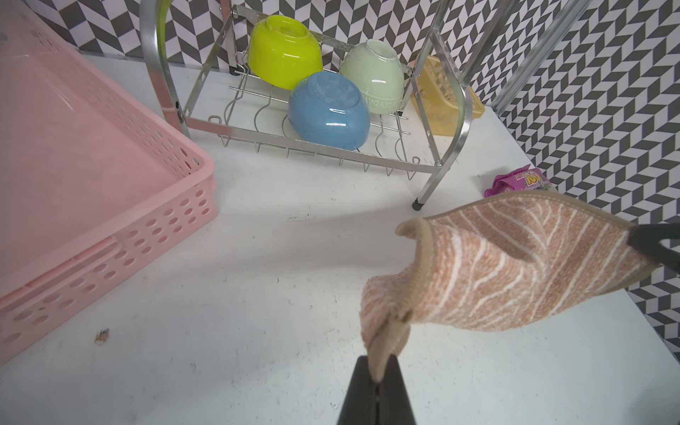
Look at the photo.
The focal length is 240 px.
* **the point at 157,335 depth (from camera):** 21.5 centimeters
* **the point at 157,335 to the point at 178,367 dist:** 3.4 centimeters
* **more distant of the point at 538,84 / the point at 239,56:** the point at 538,84
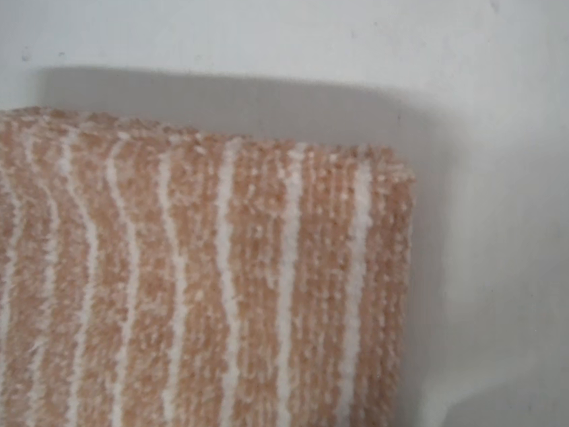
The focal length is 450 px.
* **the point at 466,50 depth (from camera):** 9.5 centimeters
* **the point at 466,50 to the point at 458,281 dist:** 4.7 centimeters
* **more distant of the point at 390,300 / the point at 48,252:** the point at 48,252
